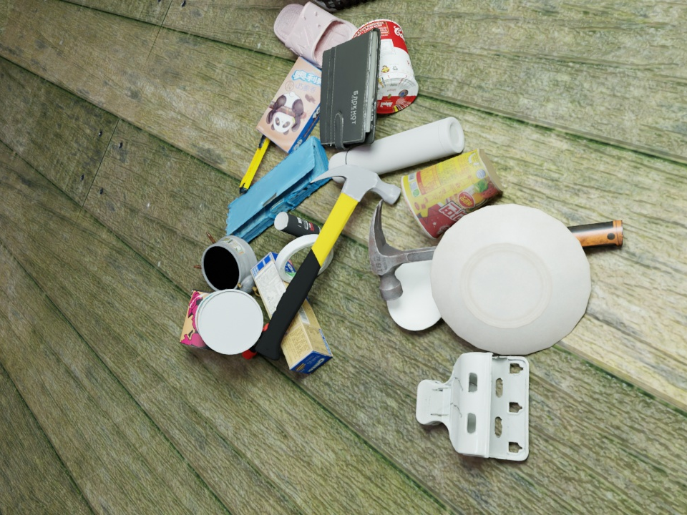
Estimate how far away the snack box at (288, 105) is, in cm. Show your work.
Edges: (319, 69), (273, 143)
Physical size across the line of sight ≈ 15.5 cm
Size in pixels = √((319 - 273)² + (143 - 69)²) = 87 px
Focal length ≈ 660 px
Depth = focal length × physical size / size in pixels = 660 × 15.5 / 87 = 117.6 cm
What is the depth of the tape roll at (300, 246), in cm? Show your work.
Edges: (276, 267), (333, 252)
Physical size across the line of sight ≈ 9.5 cm
Size in pixels = √((333 - 276)² + (267 - 252)²) = 59 px
Depth = focal length × physical size / size in pixels = 660 × 9.5 / 59 = 106.3 cm
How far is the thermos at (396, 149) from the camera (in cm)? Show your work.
Edges: (329, 169), (462, 127)
Physical size across the line of sight ≈ 21.3 cm
Size in pixels = √((462 - 329)² + (169 - 127)²) = 139 px
Depth = focal length × physical size / size in pixels = 660 × 21.3 / 139 = 101.1 cm
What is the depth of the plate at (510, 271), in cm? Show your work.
Edges: (430, 279), (590, 279)
Physical size across the line of sight ≈ 19.4 cm
Size in pixels = 590 - 430 = 160 px
Depth = focal length × physical size / size in pixels = 660 × 19.4 / 160 = 80.0 cm
